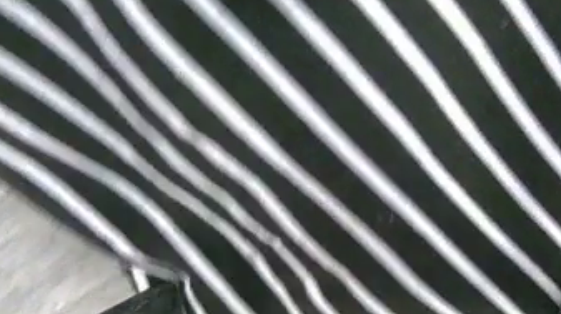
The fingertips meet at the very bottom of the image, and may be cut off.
fingertips—the black-and-white striped cloth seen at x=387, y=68 distance?
5.4 centimetres
